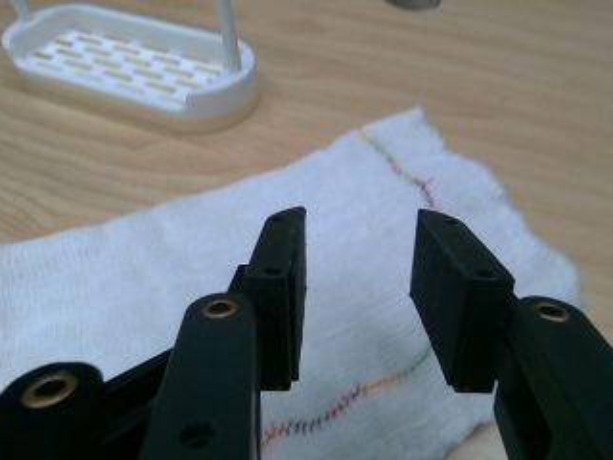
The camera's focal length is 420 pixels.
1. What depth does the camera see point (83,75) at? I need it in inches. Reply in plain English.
Seen from the camera, point (83,75) lies at a depth of 10.1 in.
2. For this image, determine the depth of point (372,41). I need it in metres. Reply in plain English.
Relative to the camera, point (372,41) sits at a depth of 0.305 m.
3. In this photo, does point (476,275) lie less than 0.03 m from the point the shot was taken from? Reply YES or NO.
NO
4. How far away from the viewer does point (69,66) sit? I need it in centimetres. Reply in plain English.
Point (69,66) is at a depth of 26.6 cm.
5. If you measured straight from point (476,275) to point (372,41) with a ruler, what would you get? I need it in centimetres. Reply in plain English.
distance from point (476,275) to point (372,41) is roughly 27.5 cm
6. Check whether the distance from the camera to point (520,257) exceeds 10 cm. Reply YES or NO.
YES
